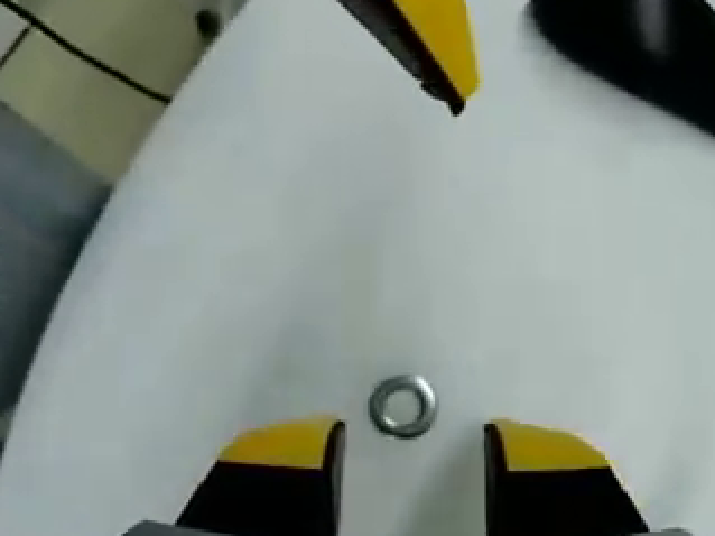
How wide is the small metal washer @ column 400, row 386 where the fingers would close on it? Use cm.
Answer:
1.9 centimetres
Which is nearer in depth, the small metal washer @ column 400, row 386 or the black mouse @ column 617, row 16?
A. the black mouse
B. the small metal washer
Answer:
B
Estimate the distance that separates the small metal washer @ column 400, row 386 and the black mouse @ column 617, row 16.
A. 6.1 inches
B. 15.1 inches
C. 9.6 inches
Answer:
A
